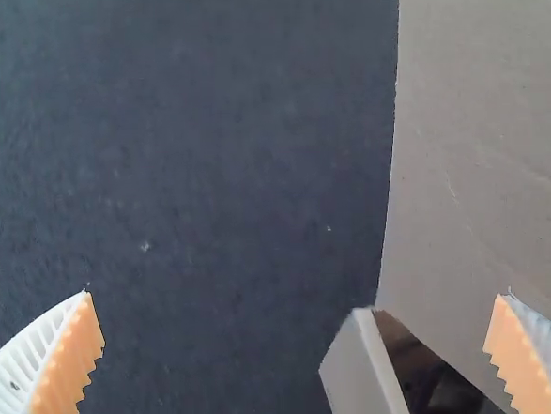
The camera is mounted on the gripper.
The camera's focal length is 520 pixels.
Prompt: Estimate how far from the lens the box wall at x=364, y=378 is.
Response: 16.7 centimeters

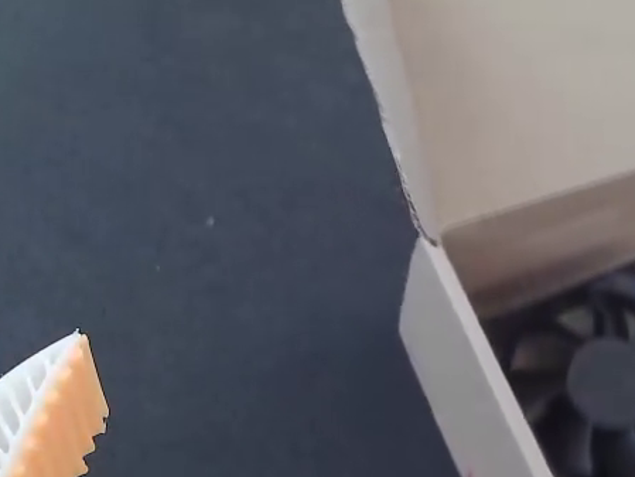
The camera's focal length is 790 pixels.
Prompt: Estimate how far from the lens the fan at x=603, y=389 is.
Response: 29.7 centimeters

